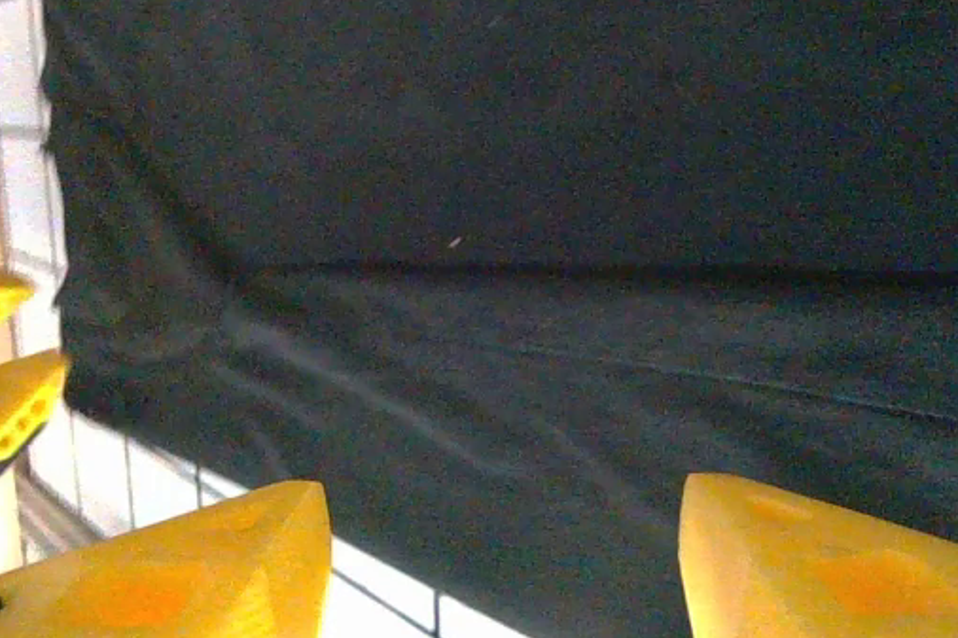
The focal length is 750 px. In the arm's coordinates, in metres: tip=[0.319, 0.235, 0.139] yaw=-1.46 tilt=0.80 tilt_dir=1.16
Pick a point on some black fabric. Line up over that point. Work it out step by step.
Black fabric: at (432, 76)
Where the gripper would land: (834, 340)
Gap right in the picture ≈ -0.135 m
Gap up in the picture ≈ 0.076 m
Picture right, in the arm's axes = (cos(yaw), sin(yaw)) = (cos(-1.46), sin(-1.46)) = (0.111, -0.994)
Picture up, in the arm's axes = (-sin(yaw), cos(yaw)) = (0.994, 0.111)
Move = gap right * picture right + gap up * picture up = -0.135 * (0.111, -0.994) + 0.076 * (0.994, 0.111) = (0.061, 0.143) m
Target = tip + move = (0.319, 0.235) + (0.061, 0.143) = (0.380, 0.378) m
Distance to move = sqrt(0.061^2 + 0.143^2) = 0.155 m
Already lined up (within 0.02 m)? 0.155 >= 0.02, so no
